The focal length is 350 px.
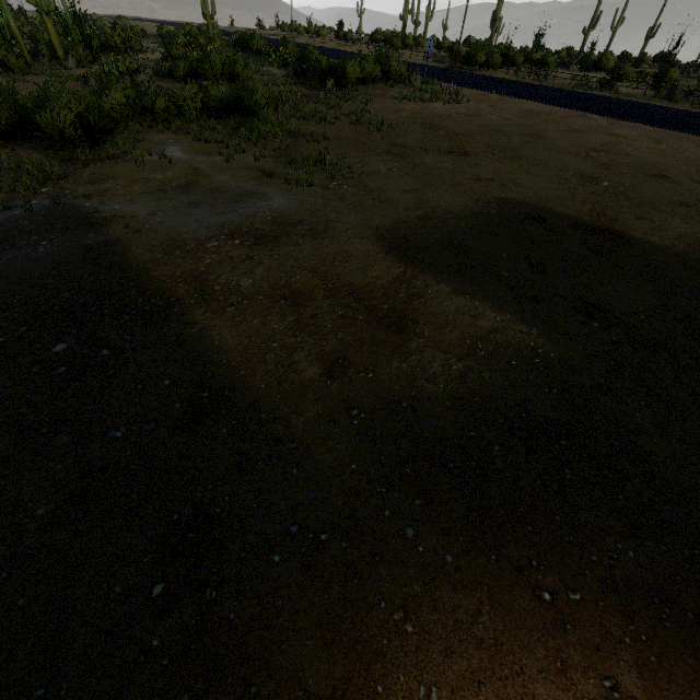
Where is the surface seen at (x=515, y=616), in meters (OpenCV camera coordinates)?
(1.40, 2.26, 2.97)

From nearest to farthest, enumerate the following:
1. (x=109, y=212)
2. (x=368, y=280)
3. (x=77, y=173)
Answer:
(x=368, y=280) < (x=109, y=212) < (x=77, y=173)

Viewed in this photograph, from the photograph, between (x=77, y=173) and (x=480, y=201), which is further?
(x=77, y=173)

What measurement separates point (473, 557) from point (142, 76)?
29.3 metres

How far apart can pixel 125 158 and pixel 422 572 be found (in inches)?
595

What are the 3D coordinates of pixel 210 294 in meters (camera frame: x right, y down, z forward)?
(-2.53, -1.00, 6.35)

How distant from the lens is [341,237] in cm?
799

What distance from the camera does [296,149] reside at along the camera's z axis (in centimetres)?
1370

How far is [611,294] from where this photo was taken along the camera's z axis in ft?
22.2

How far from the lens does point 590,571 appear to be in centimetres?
324

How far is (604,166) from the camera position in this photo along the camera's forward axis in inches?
512

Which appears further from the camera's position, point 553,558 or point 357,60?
point 357,60

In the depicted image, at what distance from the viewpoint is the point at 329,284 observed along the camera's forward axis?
21.9 ft

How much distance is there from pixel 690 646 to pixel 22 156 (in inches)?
736

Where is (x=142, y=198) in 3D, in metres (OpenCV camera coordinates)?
(-5.70, -4.17, 9.62)

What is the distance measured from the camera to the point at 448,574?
319cm

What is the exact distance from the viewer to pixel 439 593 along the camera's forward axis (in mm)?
3070

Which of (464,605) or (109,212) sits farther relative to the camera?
(109,212)

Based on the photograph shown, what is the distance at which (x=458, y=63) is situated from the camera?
39844mm

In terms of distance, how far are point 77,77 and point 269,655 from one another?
113 ft

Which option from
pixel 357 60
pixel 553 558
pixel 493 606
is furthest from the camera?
pixel 357 60

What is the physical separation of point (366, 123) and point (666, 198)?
12651 mm

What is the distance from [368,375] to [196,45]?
1797 inches
